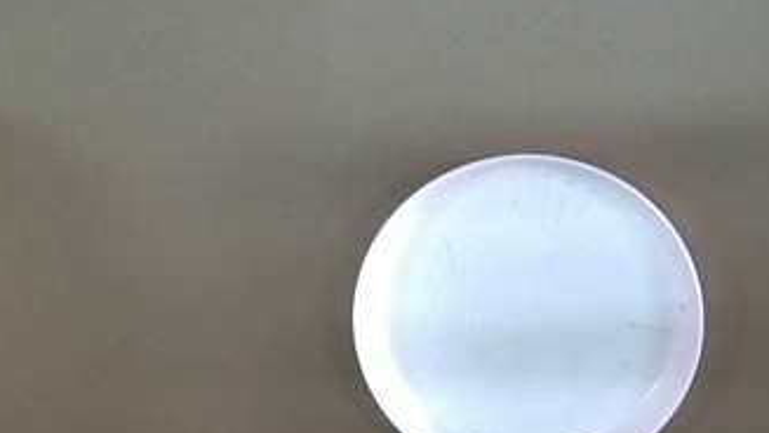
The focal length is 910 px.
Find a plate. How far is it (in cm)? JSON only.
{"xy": [527, 304], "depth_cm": 49.4}
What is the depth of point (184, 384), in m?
0.545
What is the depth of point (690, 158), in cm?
45.8
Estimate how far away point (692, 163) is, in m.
0.459
